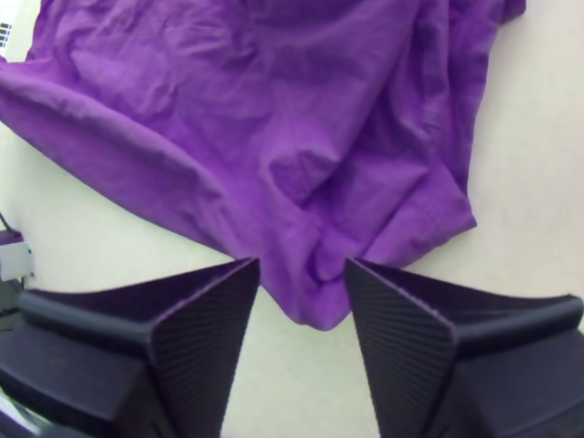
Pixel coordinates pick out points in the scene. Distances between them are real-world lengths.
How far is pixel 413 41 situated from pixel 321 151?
0.073 meters

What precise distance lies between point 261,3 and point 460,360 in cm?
16.8

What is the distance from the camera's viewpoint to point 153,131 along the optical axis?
18.4 centimetres

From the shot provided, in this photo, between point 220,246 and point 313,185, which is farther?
point 220,246

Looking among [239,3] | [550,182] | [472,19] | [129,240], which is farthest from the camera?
[129,240]

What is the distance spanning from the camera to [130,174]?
7.95 inches

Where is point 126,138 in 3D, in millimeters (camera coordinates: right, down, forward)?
(-114, -52, 186)

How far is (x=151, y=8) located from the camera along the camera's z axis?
0.625 ft

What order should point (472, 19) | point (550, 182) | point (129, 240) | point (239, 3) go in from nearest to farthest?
point (472, 19) < point (550, 182) < point (239, 3) < point (129, 240)

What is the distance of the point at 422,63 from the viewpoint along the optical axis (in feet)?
0.417

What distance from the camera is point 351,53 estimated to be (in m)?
0.117

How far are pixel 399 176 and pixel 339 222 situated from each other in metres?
0.036

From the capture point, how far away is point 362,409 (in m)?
0.195

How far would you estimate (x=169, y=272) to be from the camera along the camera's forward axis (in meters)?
0.234

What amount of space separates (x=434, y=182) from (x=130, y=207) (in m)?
0.210

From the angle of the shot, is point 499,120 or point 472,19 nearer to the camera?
point 472,19

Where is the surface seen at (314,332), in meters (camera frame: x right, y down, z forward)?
(0.014, 0.075, 0.197)

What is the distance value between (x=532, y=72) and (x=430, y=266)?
130 mm

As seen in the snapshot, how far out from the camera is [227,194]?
6.60 inches

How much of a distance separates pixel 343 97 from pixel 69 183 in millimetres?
307

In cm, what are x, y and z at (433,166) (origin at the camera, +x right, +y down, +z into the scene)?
(6.4, -2.3, 13.1)

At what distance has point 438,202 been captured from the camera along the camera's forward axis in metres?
0.134
